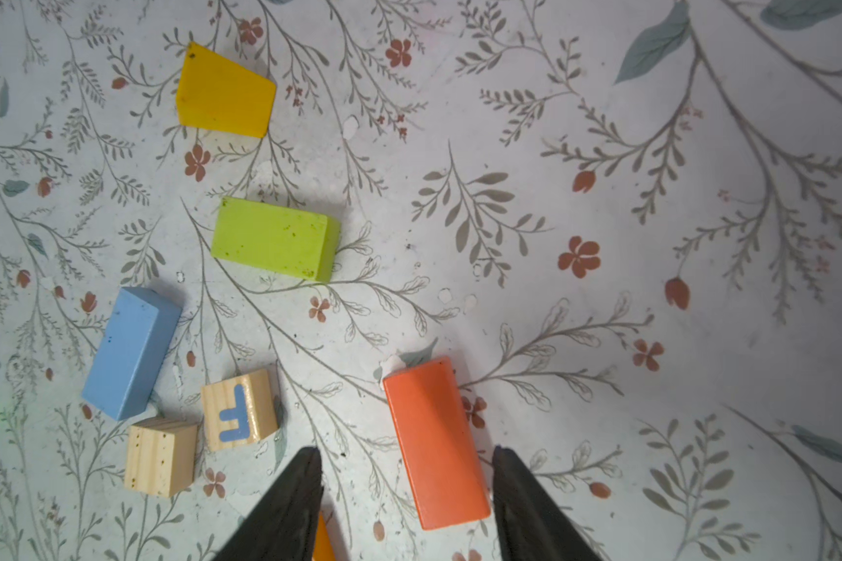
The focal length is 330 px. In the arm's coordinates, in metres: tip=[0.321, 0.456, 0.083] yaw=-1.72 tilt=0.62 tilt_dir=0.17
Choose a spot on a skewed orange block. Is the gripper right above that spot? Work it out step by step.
Skewed orange block: at (435, 441)
Spot straight below the gripper: (426, 421)
Offset right in the picture ≈ 0.004 m
Offset up in the picture ≈ -0.007 m
Picture right, in the arm's axes = (cos(yaw), sin(yaw)) = (cos(-1.72), sin(-1.72)) = (-0.149, -0.989)
Picture up, in the arm's axes = (-sin(yaw), cos(yaw)) = (0.989, -0.149)
Move = offset right * picture right + offset up * picture up = 0.004 * (-0.149, -0.989) + (-0.007) * (0.989, -0.149) = (-0.008, -0.003) m
Goal = tip + move = (0.321, 0.456) + (-0.008, -0.003) = (0.313, 0.453) m
Distance to move = sqrt((-0.008)^2 + (-0.003)^2) = 0.009 m
Lined up (within 0.02 m)? 0.009 < 0.02, so yes
